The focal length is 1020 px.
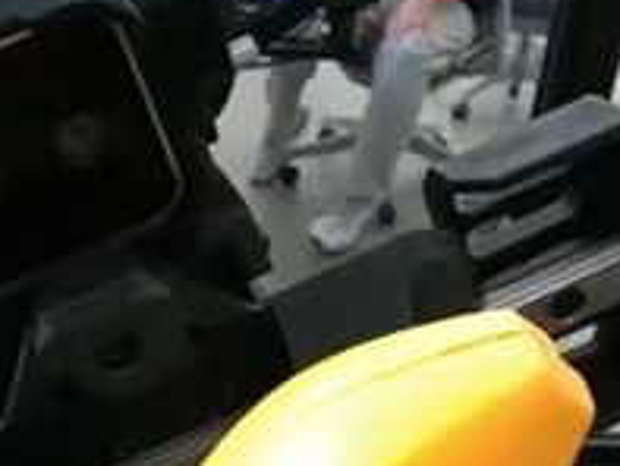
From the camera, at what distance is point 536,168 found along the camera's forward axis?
0.554 feet

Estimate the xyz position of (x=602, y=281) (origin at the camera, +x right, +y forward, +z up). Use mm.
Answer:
(49, 178, -9)

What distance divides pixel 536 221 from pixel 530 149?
0.013 meters

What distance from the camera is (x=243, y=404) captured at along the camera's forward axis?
0.178 m

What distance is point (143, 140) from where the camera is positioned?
0.169 m

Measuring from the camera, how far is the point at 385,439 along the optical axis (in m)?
0.080

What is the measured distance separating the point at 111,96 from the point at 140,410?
5.2 centimetres

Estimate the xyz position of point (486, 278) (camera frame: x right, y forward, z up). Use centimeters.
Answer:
(2.9, 17.6, -0.8)

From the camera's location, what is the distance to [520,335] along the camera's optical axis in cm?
8.4

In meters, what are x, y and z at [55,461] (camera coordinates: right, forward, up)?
(-0.043, 0.167, -0.039)

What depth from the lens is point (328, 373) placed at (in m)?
0.088

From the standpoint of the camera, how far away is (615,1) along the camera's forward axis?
60.1cm

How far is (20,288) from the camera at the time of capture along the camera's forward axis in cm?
17.0

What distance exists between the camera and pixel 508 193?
0.574ft
